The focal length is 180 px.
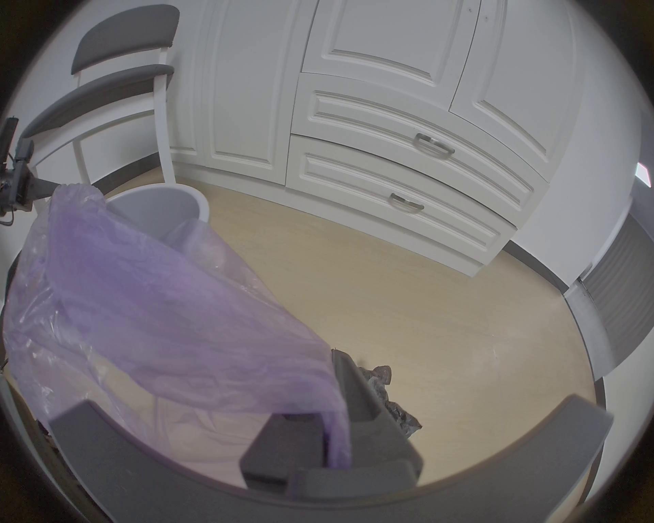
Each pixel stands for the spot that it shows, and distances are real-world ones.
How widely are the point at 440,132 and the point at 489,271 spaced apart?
71.2 cm

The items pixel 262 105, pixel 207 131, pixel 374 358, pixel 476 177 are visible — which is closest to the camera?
pixel 374 358

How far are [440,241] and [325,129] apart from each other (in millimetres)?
502

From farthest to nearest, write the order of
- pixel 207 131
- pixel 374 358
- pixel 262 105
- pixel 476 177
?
1. pixel 207 131
2. pixel 262 105
3. pixel 476 177
4. pixel 374 358

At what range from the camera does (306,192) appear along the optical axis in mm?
575

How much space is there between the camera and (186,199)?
0.586ft

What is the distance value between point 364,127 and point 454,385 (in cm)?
66.1

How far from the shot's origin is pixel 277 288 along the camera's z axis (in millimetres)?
385

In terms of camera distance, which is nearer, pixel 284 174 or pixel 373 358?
pixel 373 358

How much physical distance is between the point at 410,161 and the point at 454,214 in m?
0.214

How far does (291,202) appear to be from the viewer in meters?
0.628

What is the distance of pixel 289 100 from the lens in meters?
0.389

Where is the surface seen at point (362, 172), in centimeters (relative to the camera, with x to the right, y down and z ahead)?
(10.3, -26.3, 48.2)

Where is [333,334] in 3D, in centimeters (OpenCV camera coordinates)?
(1.2, 14.3, 33.6)

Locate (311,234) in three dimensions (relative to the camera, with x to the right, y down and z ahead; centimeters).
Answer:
(-5.0, -8.6, 55.1)

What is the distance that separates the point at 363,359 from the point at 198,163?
93.6 cm

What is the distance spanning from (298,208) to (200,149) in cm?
50.5

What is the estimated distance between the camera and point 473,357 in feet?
1.128

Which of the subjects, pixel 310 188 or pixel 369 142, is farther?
pixel 310 188

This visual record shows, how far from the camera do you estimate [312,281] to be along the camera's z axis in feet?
1.382

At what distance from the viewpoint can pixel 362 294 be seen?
42.5 cm

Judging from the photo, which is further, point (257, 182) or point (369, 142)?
point (257, 182)

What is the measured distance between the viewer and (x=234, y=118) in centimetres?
45.2
